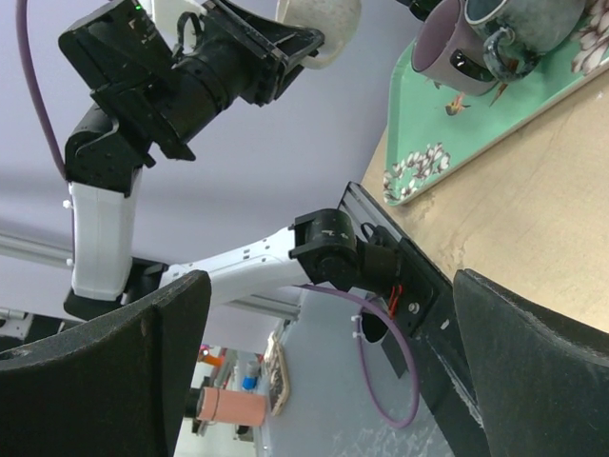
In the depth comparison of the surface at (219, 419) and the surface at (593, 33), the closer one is the surface at (593, 33).
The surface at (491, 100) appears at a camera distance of 47.2 centimetres.
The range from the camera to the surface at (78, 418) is 7.6 centimetres.
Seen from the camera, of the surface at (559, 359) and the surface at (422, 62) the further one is the surface at (422, 62).
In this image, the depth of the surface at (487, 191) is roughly 44.2 centimetres.
